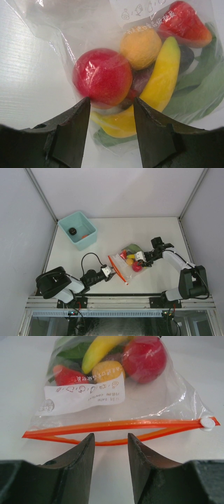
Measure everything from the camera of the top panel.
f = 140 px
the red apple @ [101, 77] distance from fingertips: 2.7 cm.
